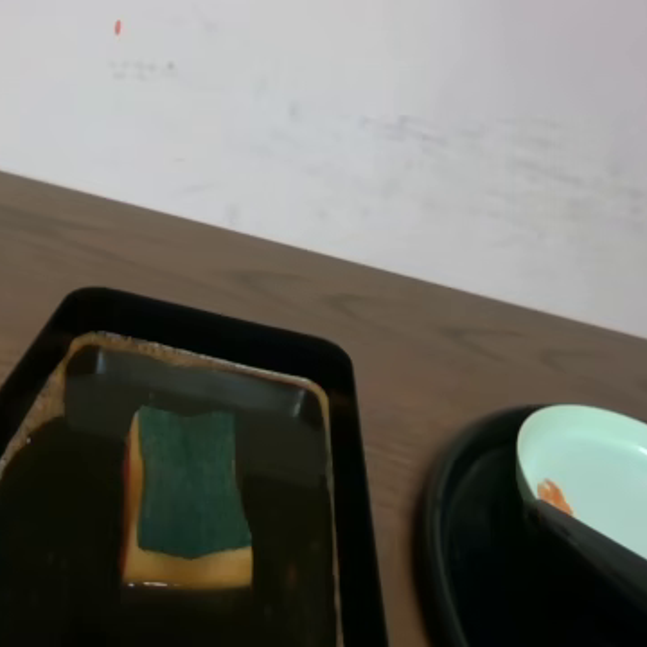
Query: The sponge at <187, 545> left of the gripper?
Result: yes
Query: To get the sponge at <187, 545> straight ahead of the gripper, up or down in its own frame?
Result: Go down.
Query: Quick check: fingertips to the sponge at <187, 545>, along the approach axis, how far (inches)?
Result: Close to 4.4 inches.
